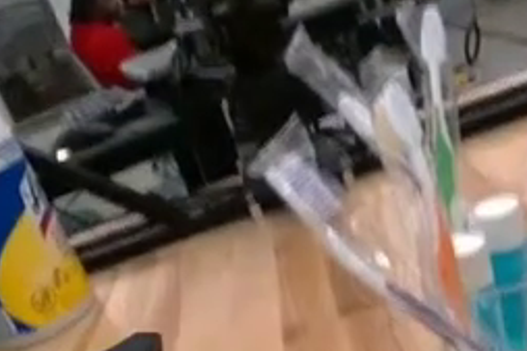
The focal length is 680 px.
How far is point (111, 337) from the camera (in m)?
0.59
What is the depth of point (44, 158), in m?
0.73
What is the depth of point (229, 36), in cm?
66.3
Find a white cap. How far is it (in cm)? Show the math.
Location: (498, 212)
Edge pixels: (492, 198), (505, 249)
Apparent size = √((505 − 492)² + (249 − 198)²) = 53 px
True size ≈ 2.6 cm
Depth = focal length × true size ÷ apparent size = 680 × 2.6 ÷ 53 = 33.4 cm
